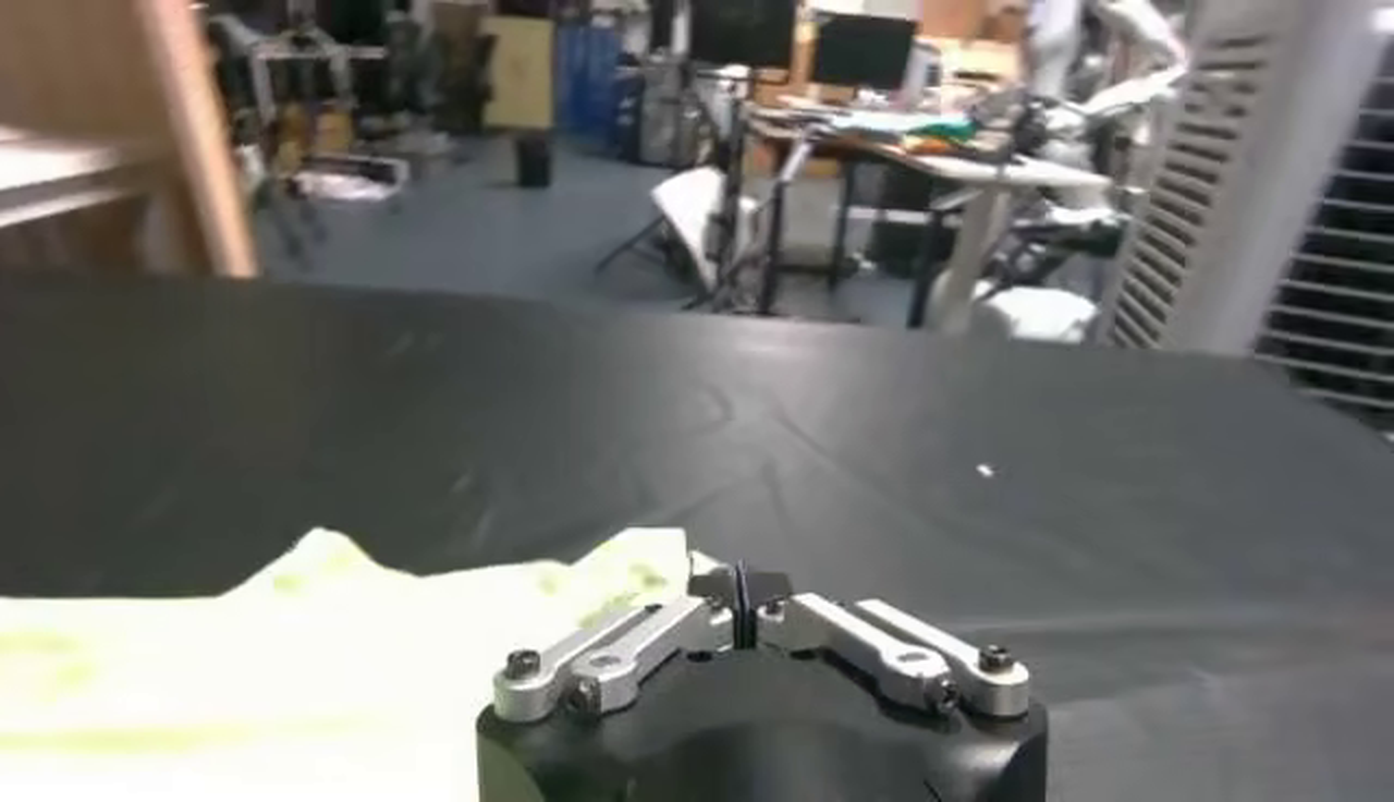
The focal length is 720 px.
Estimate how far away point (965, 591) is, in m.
0.267
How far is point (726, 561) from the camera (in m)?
0.272
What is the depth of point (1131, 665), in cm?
23.9
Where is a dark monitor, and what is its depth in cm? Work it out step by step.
Position in the image: (863, 46)
Endpoints: (815, 46), (908, 56)
Size in pixels = sqrt((908 - 815)^2 + (56 - 46)^2) = 94 px
Physical size ≈ 45.6 cm
Distance from the camera = focal length * physical size / size in pixels = 720 * 45.6 / 94 = 349.3 cm
